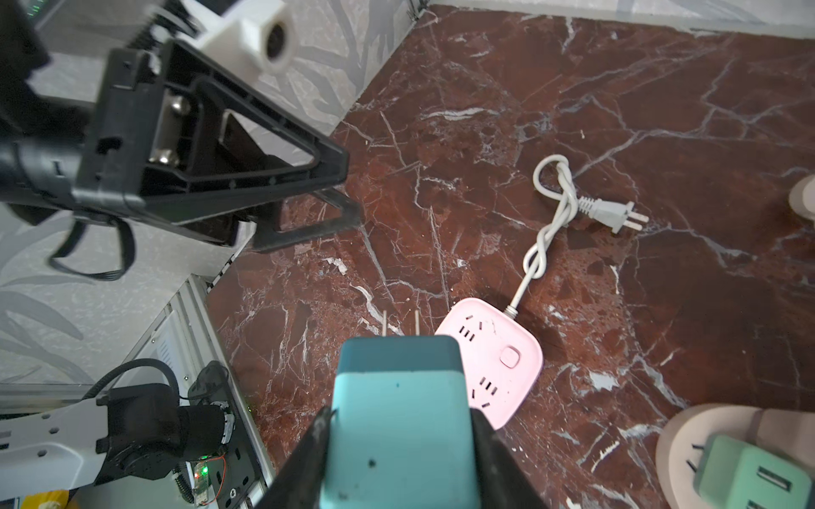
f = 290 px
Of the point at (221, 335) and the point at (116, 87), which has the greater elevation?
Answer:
The point at (116, 87).
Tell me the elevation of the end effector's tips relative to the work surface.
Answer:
9.3 inches.
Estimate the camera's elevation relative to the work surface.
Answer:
13.0 inches.
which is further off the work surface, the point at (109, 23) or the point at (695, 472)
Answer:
The point at (109, 23).
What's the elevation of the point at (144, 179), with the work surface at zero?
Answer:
11.5 inches.
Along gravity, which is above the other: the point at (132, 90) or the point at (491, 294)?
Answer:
The point at (132, 90).
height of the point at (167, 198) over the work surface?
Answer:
11.2 inches.
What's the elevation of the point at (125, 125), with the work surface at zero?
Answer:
11.8 inches.
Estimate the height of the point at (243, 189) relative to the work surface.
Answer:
10.6 inches.
